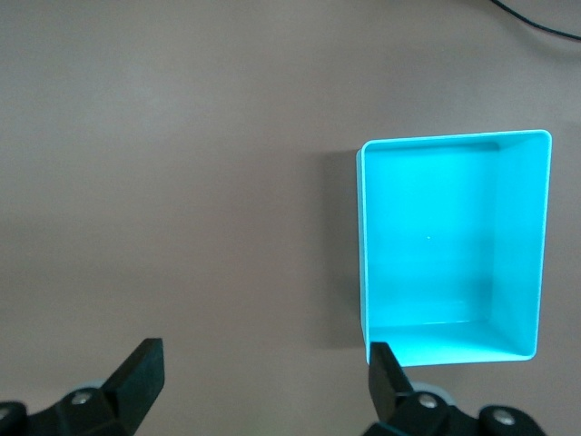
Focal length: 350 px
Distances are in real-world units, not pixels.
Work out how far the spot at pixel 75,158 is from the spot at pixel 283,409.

554 mm.

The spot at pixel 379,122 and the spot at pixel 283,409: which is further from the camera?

The spot at pixel 283,409.

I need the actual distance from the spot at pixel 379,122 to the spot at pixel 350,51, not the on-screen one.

112 mm.

